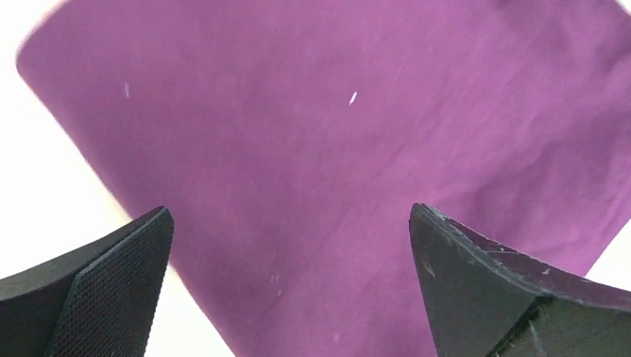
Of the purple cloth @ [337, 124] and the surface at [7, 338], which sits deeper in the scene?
The purple cloth @ [337, 124] is farther.
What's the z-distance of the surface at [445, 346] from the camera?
That's 119 millimetres.
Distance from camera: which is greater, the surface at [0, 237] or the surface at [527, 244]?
Farther: the surface at [527, 244]
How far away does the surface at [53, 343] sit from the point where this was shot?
73 millimetres, roughly.
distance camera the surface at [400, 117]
It's roughly 261 millimetres from the lens.
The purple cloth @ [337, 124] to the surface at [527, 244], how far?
approx 144 millimetres
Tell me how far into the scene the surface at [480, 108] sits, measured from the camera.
285 millimetres from the camera.
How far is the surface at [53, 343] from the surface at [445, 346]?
Around 98 millimetres.
